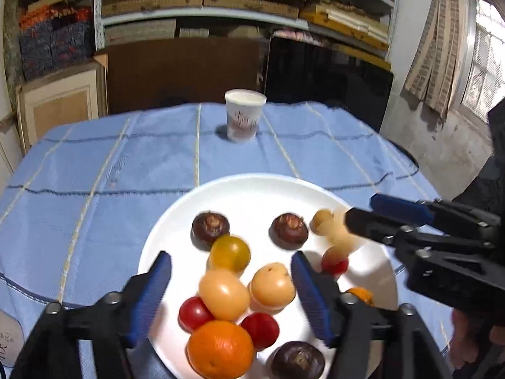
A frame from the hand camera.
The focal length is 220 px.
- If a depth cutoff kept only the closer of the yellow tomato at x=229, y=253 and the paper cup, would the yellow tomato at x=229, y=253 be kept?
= yes
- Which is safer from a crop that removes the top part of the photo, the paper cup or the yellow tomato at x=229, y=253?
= the yellow tomato
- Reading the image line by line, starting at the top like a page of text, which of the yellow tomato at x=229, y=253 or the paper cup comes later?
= the yellow tomato
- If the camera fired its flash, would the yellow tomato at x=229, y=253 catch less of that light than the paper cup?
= no
